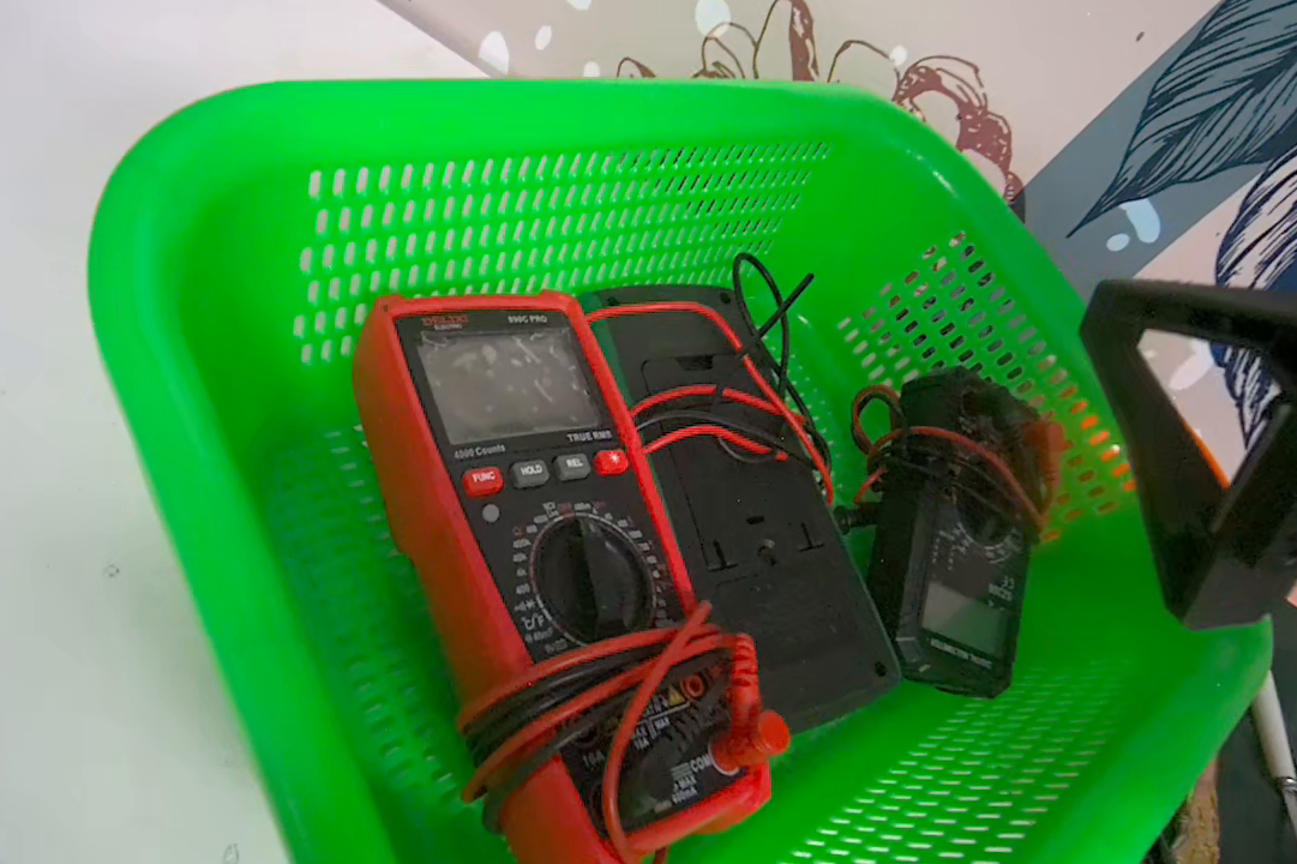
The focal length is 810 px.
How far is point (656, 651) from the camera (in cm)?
21.7
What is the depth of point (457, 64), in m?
0.411
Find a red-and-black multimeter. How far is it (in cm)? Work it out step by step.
Location: (523, 503)
Opposite edges: (440, 298), (660, 849)
Size in the image = sqrt((660 - 440)^2 + (849 - 298)^2) = 593 px
True size ≈ 16.4 cm
Depth = focal length * true size / size in the image = 810 * 16.4 / 593 = 22.4 cm
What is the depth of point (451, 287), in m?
0.283
